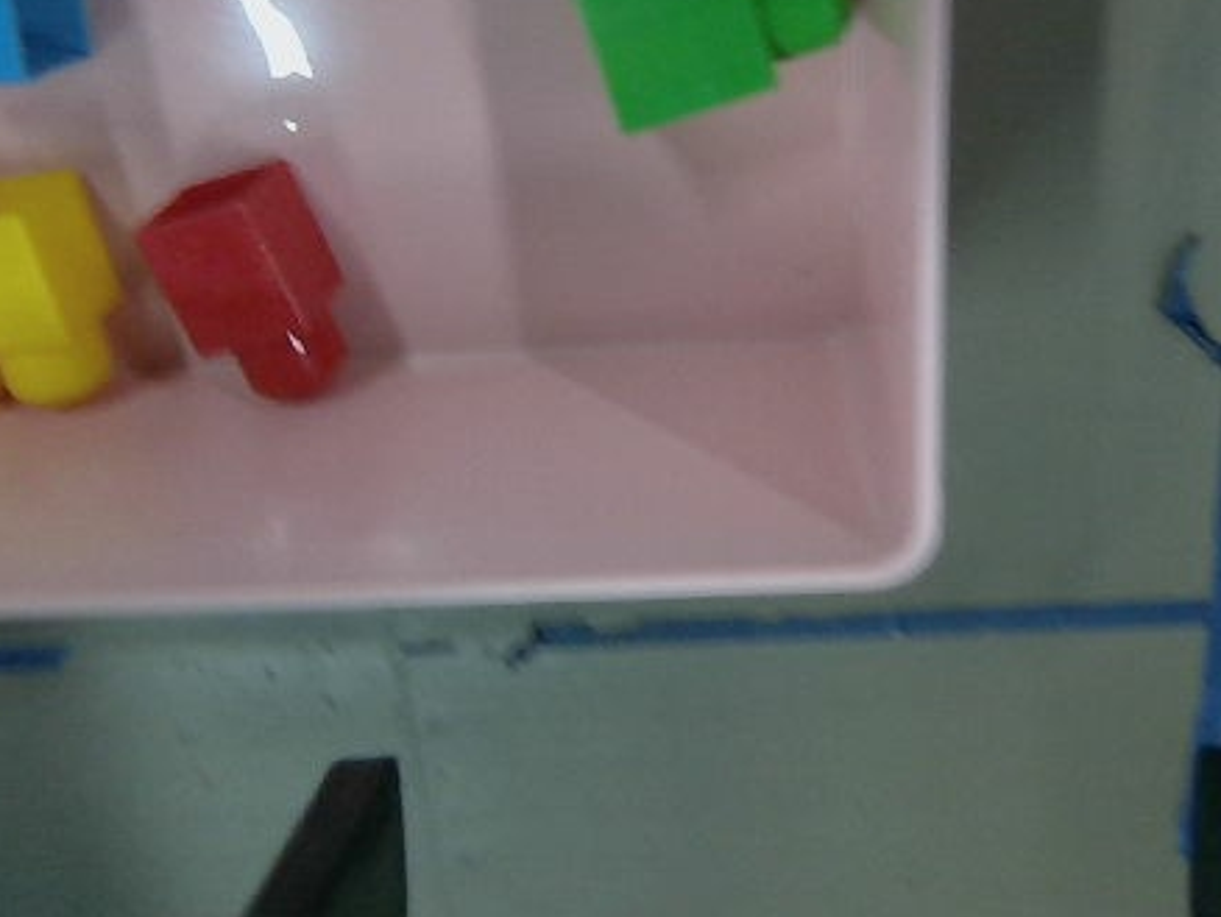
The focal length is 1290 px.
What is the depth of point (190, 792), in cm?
42.5
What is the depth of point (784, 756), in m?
0.410
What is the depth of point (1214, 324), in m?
0.345
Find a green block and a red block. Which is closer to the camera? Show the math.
Green block: pixel (692, 20), depth ≈ 28.3 cm
Red block: pixel (238, 257), depth ≈ 31.9 cm
Compare the depths: 28.3 < 31.9
Answer: green block
